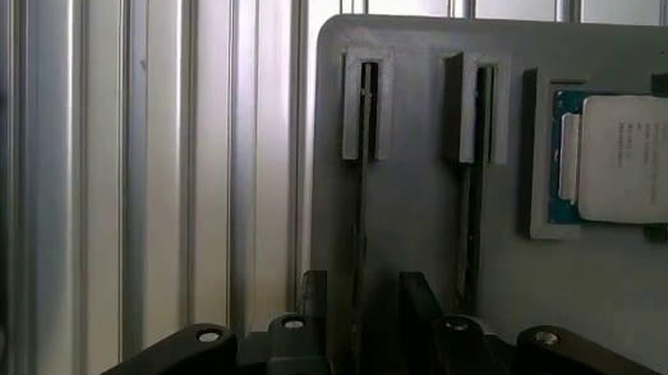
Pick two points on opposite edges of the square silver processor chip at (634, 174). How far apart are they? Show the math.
Actual size ≈ 4.2 cm
Edges: (632, 222), (638, 96)
Size in pixels = √((638 − 632)² + (222 − 96)²) = 126 px
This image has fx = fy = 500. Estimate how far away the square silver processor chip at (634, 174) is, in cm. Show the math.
Distance from the camera = focal length × actual size / size in pixels = 500 × 4.2 / 126 = 16.7 cm
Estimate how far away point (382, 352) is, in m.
0.18
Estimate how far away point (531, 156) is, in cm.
17.3
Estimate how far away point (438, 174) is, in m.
0.18
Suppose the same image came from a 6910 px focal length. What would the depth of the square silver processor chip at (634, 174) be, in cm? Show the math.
Distance from the camera = focal length × actual size / size in pixels = 6910 × 4.2 / 126 = 230.3 cm
